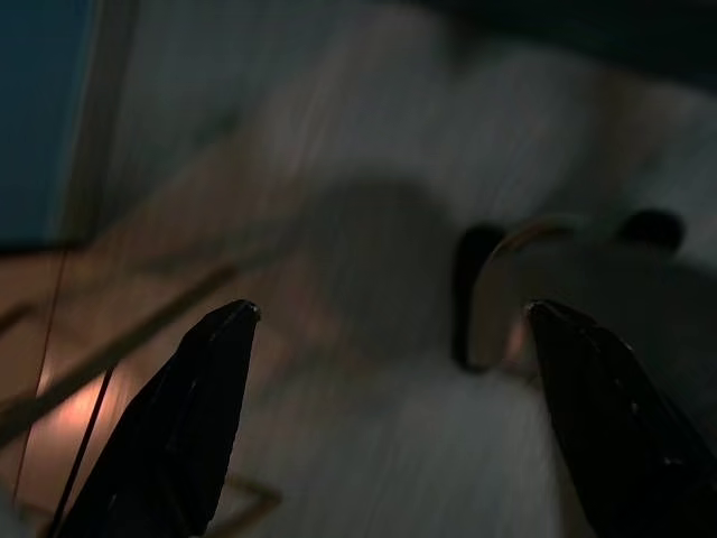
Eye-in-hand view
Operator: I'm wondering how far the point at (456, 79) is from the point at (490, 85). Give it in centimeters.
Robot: 4 centimeters
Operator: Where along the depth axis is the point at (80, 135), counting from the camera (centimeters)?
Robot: 59 centimeters
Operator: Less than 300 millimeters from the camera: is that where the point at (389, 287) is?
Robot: no
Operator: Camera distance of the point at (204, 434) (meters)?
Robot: 0.08 meters
